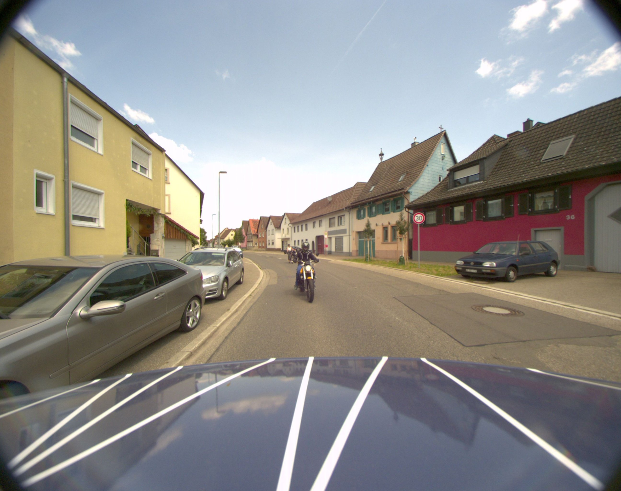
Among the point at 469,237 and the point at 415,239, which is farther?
the point at 415,239

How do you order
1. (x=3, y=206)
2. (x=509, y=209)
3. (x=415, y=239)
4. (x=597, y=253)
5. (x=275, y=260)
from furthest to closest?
(x=275, y=260)
(x=415, y=239)
(x=509, y=209)
(x=597, y=253)
(x=3, y=206)

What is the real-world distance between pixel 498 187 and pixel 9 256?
19.1 metres

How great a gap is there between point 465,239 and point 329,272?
9.23 meters

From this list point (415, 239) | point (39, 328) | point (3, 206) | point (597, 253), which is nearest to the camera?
point (39, 328)

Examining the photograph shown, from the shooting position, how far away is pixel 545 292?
6569 mm

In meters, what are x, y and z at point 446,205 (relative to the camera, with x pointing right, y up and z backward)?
(9.38, 2.95, -15.16)

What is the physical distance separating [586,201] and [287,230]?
4300cm

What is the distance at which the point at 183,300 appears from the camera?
3.80 m

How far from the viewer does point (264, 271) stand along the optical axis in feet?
49.3

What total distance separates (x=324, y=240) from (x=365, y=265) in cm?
1741

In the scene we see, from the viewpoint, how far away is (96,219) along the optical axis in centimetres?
803

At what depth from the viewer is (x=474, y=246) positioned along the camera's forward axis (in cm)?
1368

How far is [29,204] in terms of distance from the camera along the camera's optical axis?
19.0ft

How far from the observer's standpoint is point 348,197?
30.0m

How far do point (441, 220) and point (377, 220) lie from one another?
7.30 meters

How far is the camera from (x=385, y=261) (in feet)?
62.1

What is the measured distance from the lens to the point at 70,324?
204cm

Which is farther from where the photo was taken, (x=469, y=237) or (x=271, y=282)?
(x=469, y=237)

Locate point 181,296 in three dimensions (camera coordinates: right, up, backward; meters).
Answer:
(-2.25, -0.84, -3.76)

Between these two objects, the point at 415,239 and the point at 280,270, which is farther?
the point at 415,239

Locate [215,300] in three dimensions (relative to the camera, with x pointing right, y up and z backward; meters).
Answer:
(-2.59, -1.40, -5.87)

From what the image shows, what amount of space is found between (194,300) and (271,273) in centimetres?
995
